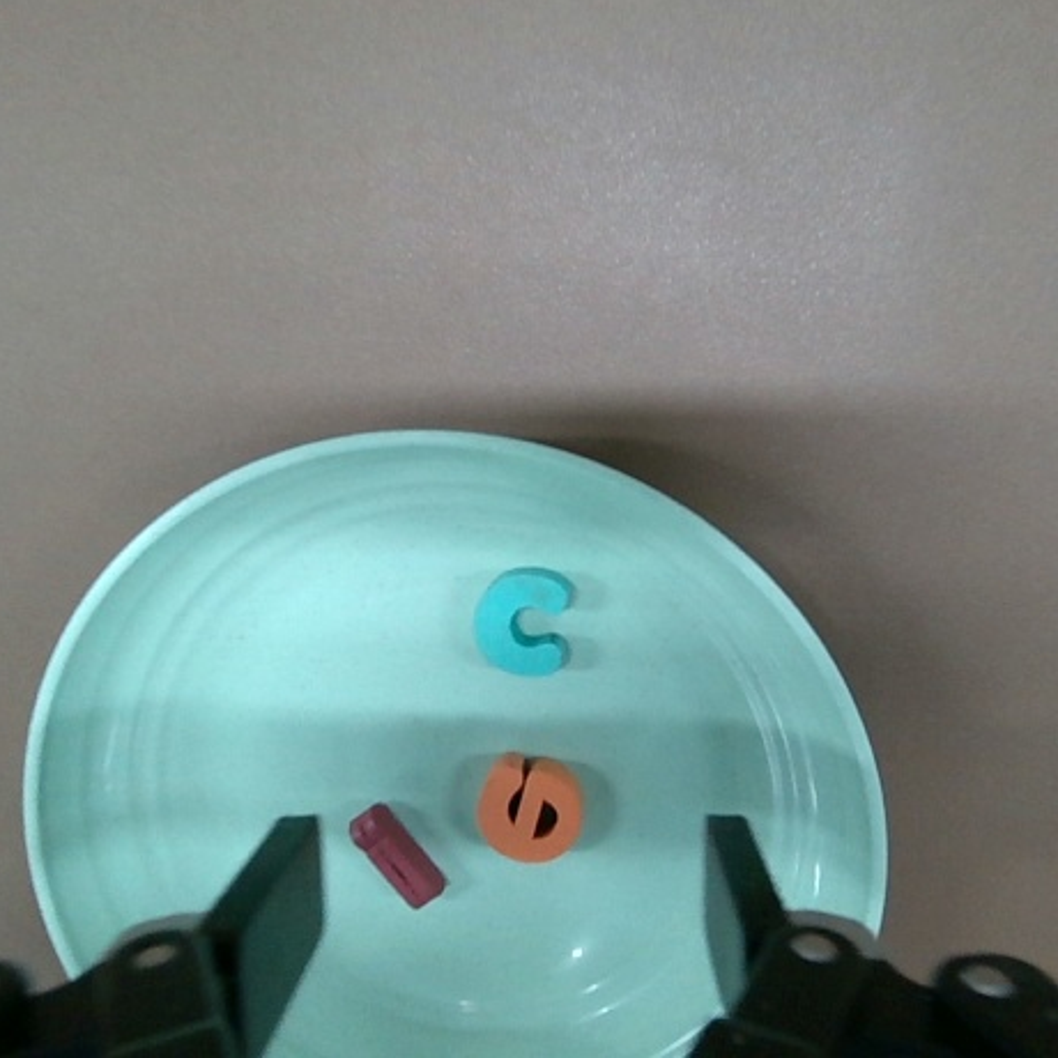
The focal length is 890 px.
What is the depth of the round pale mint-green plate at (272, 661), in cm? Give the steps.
Actual size: about 18.7 cm
Edge pixels: (28, 745), (868, 745)
Size in the image = 868 - 28 = 840 px
Depth = focal length * actual size / size in the image = 890 * 18.7 / 840 = 19.8 cm
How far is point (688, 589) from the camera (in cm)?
20.0
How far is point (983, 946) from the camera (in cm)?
22.3
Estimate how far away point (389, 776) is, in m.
0.22
